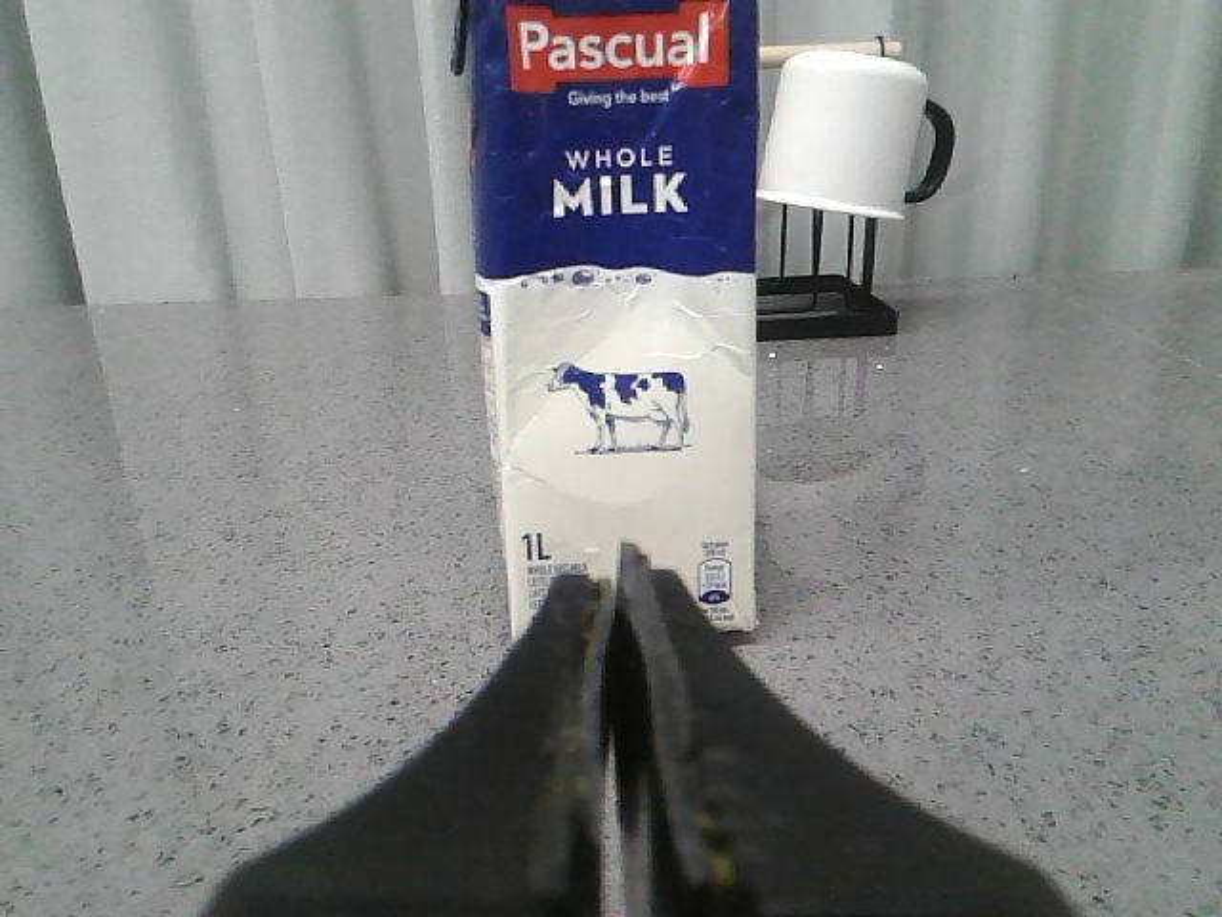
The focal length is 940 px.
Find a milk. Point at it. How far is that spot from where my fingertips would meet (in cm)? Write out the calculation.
Where the fingertips would meet: pixel (609, 688), depth ≈ 11.6 cm
Milk: pixel (613, 106), depth ≈ 23.9 cm
Forward = object depth - fingertip depth = 23.9 - 11.6 = 12.3 cm
Right of the fingertips ≈ 0.1 cm
Down from the fingertips ≈ -11.3 cm
Distance = sqrt(forward^2 + right^2 + down^2) = sqrt(12.3^2 + 0.1^2 + (-11.3)^2) = 16.7 cm
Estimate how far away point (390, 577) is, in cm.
33.6
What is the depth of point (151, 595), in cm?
33.0
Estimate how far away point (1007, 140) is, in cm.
71.8
